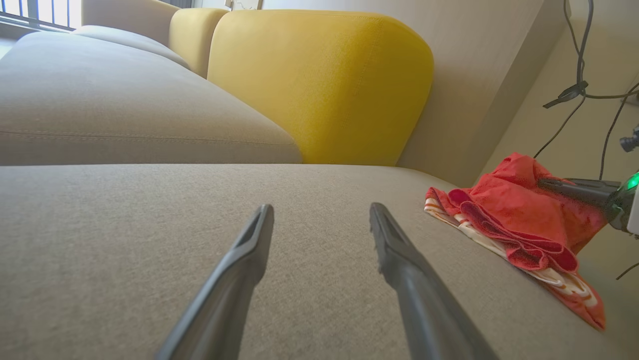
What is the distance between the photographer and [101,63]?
1.967ft

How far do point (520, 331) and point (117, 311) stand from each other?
0.763 ft

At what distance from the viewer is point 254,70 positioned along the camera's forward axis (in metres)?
0.88

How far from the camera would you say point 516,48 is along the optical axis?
56.4cm

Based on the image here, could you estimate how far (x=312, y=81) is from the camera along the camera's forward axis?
64.4 cm

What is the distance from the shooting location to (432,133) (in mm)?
712

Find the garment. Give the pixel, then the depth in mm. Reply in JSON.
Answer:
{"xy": [518, 220], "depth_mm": 264}

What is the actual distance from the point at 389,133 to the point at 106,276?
0.66 metres

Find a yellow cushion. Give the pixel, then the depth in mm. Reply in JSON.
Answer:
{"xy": [319, 84], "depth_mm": 624}

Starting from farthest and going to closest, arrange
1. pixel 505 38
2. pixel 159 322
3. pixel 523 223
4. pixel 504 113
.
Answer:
pixel 504 113, pixel 505 38, pixel 523 223, pixel 159 322

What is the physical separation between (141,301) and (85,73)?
1.990ft

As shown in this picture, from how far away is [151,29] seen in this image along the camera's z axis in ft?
6.20

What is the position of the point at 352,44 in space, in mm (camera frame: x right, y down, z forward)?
(79, -301, 568)

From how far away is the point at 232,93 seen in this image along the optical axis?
1.01 m

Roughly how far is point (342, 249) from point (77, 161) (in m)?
0.36

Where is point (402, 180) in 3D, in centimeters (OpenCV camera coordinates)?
(14.1, 1.0, 41.4)

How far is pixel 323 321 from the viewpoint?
12.1 cm

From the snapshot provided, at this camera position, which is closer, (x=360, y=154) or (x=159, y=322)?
(x=159, y=322)

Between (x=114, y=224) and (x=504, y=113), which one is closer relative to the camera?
(x=114, y=224)
